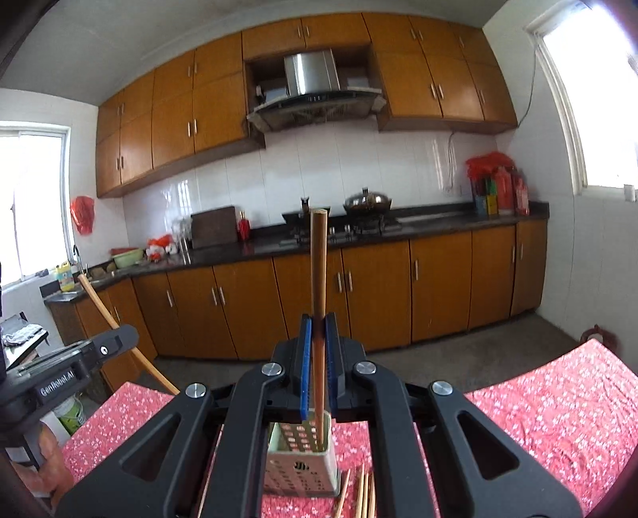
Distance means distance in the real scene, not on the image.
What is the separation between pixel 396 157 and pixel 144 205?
7.605 ft

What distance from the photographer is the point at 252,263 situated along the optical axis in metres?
1.360

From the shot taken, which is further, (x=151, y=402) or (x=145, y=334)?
(x=145, y=334)

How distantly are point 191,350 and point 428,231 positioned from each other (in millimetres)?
1764

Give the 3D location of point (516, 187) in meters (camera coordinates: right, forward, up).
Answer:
(1.420, 1.292, 0.515)

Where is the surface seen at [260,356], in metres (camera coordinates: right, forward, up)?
(-0.381, 1.508, -0.641)

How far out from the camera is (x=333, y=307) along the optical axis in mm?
1400

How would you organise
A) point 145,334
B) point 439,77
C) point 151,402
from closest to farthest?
1. point 151,402
2. point 439,77
3. point 145,334

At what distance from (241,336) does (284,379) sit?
1.561m

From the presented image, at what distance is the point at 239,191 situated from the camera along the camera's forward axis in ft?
6.058

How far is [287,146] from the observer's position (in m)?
1.753

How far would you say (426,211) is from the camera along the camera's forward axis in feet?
5.843

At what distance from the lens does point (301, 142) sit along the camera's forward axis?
5.711ft

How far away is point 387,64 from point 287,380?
1840mm

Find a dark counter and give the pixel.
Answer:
[439, 223]

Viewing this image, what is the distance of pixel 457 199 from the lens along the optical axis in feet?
5.772

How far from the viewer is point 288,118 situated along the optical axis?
58.43 inches

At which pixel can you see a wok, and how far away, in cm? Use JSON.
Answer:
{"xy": [367, 201], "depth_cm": 144.3}

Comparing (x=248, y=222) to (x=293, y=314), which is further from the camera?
(x=248, y=222)
